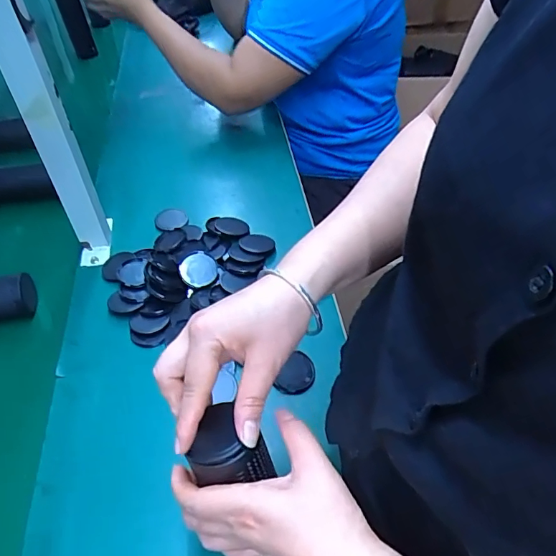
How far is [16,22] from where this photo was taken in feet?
1.409

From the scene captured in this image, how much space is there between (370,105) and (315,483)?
0.839m

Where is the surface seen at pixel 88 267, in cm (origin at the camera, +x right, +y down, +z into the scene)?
(-27.0, -1.4, 64.0)

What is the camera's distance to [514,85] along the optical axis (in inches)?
6.97

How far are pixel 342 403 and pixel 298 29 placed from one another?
65.1 centimetres

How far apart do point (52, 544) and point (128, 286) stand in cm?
29.8

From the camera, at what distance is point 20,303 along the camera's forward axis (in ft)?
1.849

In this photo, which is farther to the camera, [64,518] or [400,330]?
[64,518]

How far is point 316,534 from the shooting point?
0.265 metres

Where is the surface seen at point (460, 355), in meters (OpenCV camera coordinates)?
(0.081, 0.034, 0.207)

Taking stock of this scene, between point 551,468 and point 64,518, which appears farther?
point 64,518

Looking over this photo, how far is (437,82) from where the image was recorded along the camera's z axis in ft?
5.659

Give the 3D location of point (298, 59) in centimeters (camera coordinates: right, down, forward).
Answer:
(3.5, -37.8, 79.7)

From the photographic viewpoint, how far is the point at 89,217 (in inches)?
24.70

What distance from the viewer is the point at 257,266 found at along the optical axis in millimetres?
617

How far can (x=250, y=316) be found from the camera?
11.82 inches

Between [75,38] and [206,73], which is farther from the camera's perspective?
[75,38]

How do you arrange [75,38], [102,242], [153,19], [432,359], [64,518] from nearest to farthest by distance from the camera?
[432,359]
[64,518]
[102,242]
[153,19]
[75,38]

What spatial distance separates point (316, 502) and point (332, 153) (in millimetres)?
813

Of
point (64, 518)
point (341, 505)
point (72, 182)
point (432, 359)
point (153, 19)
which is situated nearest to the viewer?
point (432, 359)

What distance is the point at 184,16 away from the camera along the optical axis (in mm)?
1285

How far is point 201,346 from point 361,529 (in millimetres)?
144

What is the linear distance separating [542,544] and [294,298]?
0.613 feet
